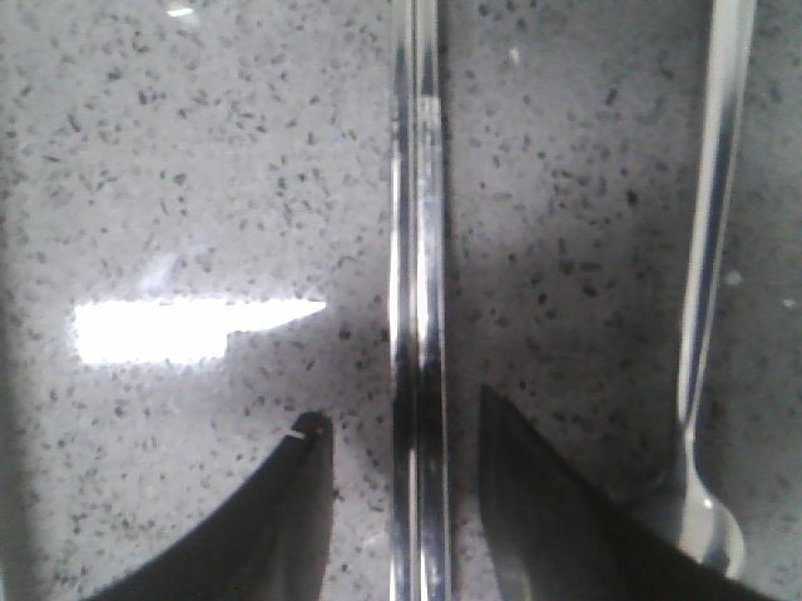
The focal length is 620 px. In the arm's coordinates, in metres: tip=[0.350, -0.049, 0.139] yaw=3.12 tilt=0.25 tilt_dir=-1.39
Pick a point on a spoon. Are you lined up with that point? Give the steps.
Spoon: pixel (681, 512)
Spot straight below the gripper: (416, 419)
Error right in the image ≈ 0.057 m
Error up in the image ≈ -0.021 m
Image right, in the arm's axes = (cos(yaw), sin(yaw)) = (cos(3.12), sin(3.12)) = (-1.000, 0.022)
Image up, in the arm's axes = (-sin(yaw), cos(yaw)) = (-0.022, -1.000)
Move = error right × image right + error up × image up = 0.057 × (-1.000, 0.022) + (-0.021) × (-0.022, -1.000) = (-0.057, 0.022) m
Target = tip + move = (0.350, -0.049) + (-0.057, 0.022) = (0.293, -0.027) m
Distance to move = √((-0.057)² + 0.022²) = 0.061 m
Lined up (within 0.02 m)? 0.061 ≥ 0.02, so no
